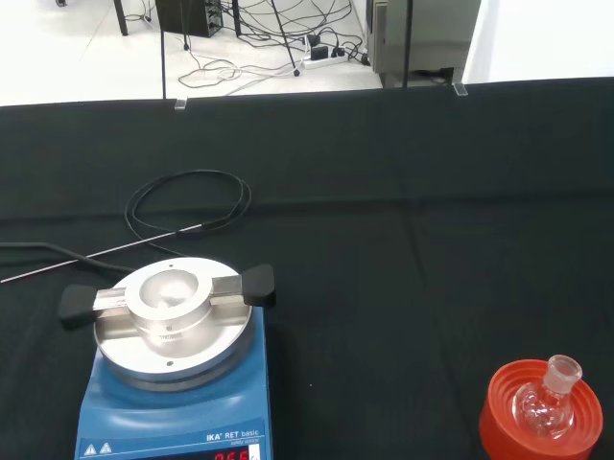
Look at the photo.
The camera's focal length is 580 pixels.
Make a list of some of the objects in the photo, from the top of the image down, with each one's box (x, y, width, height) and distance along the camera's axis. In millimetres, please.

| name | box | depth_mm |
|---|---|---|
| black power adapter | [311, 46, 17, 15] | 2940 |
| white power strip | [303, 48, 46, 22] | 2904 |
| blue hot plate stirrer | [60, 258, 215, 202] | 496 |
| red flask holder | [480, 359, 122, 101] | 496 |

